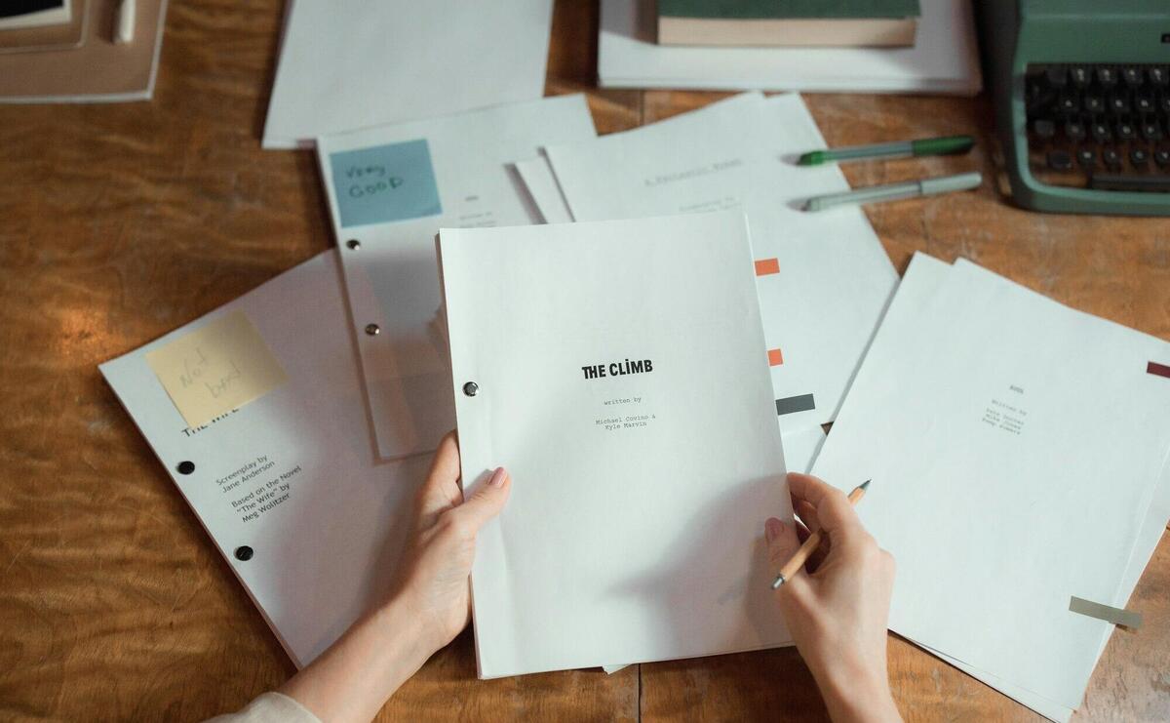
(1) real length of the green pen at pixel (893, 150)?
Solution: 13.8 cm.
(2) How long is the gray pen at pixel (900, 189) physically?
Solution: 13.8 cm.
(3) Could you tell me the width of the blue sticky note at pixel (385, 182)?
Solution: 7.8 cm.
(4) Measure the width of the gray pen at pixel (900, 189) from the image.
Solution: 0.9 cm.
